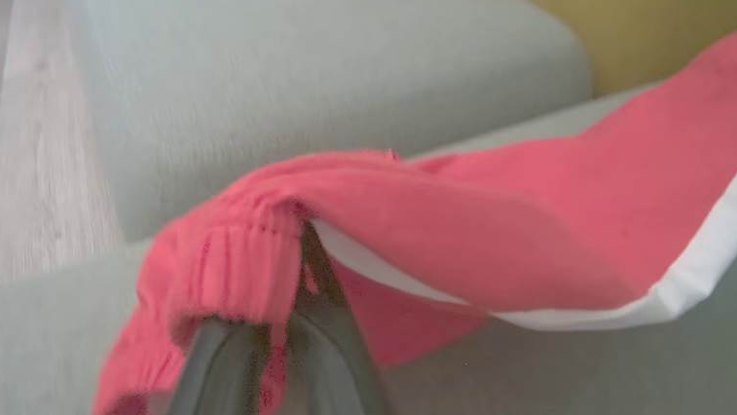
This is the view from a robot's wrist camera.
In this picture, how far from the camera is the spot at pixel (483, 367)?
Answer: 231 millimeters
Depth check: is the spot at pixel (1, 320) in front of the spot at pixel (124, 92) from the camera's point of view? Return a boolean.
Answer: True
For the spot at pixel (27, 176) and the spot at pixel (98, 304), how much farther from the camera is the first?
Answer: 570 millimeters
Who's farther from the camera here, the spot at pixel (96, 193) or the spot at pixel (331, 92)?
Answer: The spot at pixel (96, 193)
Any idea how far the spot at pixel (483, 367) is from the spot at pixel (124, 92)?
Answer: 424 millimeters
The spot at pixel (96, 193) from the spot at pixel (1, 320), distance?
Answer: 643 millimeters
